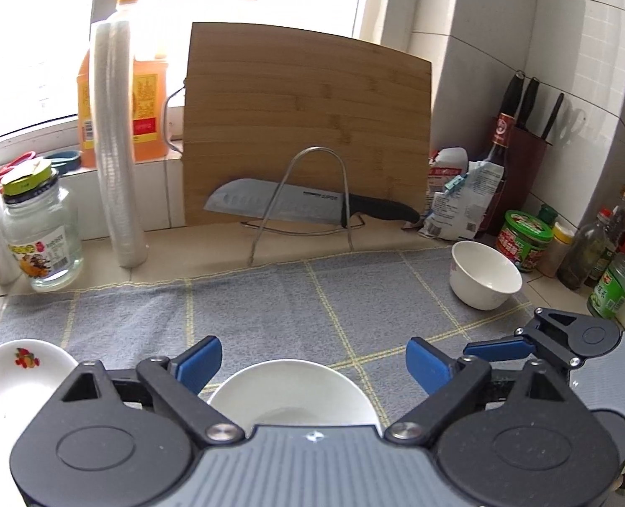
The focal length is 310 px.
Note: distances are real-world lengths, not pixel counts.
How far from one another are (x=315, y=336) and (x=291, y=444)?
10.18 inches

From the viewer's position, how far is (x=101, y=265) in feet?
1.119

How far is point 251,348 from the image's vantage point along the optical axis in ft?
0.923

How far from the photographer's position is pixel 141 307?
0.294 m

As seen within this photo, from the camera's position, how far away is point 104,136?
0.840 ft

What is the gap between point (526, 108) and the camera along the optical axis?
0.472 m

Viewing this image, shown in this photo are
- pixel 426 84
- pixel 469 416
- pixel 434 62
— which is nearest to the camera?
pixel 469 416

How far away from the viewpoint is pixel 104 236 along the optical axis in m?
0.386

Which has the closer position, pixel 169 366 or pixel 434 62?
pixel 169 366

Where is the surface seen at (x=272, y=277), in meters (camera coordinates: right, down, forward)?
(-0.047, 0.029, 0.367)

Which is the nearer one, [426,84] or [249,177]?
[249,177]

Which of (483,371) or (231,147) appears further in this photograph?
(231,147)

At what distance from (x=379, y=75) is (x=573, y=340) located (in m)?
0.385

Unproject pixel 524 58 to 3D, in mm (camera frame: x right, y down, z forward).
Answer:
(455, -430, 457)

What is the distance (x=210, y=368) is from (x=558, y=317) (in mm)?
219

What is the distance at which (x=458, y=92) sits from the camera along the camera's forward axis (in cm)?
46.7

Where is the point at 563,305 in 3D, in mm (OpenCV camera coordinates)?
(436, 85, 406)

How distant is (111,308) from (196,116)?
0.231 m

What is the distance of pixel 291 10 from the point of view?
1.469ft

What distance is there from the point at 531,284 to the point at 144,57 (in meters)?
0.681

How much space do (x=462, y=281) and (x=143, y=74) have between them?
47.7cm

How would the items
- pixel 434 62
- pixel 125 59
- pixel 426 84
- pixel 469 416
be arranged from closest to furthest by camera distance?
pixel 469 416
pixel 125 59
pixel 426 84
pixel 434 62

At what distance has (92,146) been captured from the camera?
322mm
